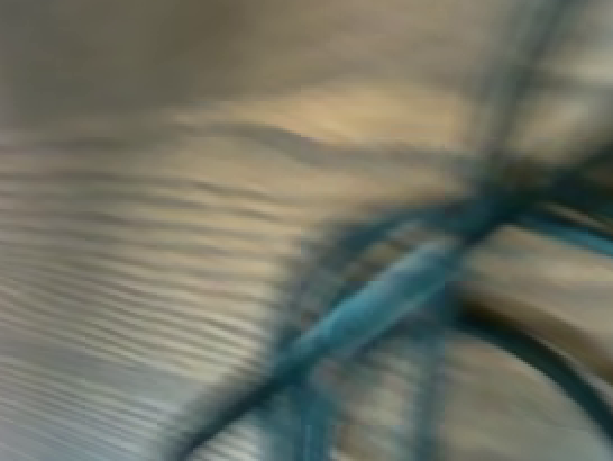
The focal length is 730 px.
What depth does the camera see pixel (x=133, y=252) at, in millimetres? 216 mm
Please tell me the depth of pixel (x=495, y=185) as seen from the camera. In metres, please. 0.126 m
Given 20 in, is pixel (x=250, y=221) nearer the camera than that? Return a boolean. True
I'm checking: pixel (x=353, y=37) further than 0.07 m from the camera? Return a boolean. True
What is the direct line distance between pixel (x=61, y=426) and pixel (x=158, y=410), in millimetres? 68 mm
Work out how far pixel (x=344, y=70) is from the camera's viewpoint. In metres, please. 0.146 m
